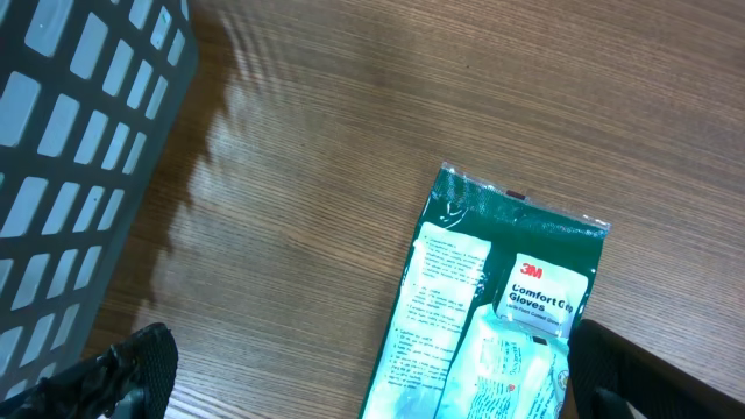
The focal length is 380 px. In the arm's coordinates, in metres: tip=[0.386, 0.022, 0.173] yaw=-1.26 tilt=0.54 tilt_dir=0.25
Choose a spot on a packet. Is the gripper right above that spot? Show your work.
Packet: pixel (497, 278)
Where the gripper would land: (362, 277)
Gap right in the picture ≈ 0.096 m
Gap up in the picture ≈ 0.001 m
Picture right, in the arm's axes = (cos(yaw), sin(yaw)) = (cos(-1.26), sin(-1.26)) = (0.306, -0.952)
Picture up, in the arm's axes = (-sin(yaw), cos(yaw)) = (0.952, 0.306)
Move = gap right * picture right + gap up * picture up = 0.096 * (0.306, -0.952) + 0.001 * (0.952, 0.306) = (0.030, -0.091) m
Goal = tip + move = (0.386, 0.022) + (0.030, -0.091) = (0.416, -0.069) m
Length of the move = sqrt(0.030^2 + (-0.091)^2) = 0.096 m
Lined up (within 0.02 m)? 0.096 >= 0.02, so no
